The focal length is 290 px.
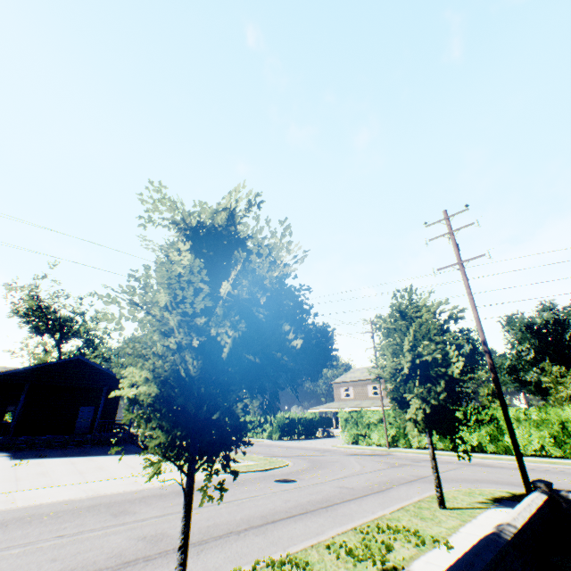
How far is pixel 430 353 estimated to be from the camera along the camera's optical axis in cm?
974

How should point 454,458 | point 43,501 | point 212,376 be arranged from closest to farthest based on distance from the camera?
point 212,376 < point 43,501 < point 454,458

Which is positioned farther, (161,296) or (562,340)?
(562,340)

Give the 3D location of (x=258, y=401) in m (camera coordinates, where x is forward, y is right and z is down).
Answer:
(3.81, -0.36, 1.54)

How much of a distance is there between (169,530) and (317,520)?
403cm

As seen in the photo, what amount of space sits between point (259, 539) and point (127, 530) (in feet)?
11.9

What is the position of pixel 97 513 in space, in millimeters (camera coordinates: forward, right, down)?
(8922, -5869, 7124)

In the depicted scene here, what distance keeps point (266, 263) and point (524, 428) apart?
27.2 m

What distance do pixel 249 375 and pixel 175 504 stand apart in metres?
8.92

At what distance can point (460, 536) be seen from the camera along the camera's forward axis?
675cm

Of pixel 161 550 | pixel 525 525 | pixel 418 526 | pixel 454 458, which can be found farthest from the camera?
pixel 454 458

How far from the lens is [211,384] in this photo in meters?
4.14

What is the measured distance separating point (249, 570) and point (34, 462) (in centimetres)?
1812

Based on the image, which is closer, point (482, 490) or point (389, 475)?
point (482, 490)

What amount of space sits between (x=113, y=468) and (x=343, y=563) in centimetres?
1556

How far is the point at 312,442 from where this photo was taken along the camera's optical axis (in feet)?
113

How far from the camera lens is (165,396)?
4281mm

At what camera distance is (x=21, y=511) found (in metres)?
9.12

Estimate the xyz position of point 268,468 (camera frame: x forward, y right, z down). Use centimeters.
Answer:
(1614, -98, 1037)

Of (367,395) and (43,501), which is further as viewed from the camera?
(367,395)

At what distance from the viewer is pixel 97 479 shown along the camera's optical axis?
1387cm

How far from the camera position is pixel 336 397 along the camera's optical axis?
153 feet

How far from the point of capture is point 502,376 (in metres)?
63.2
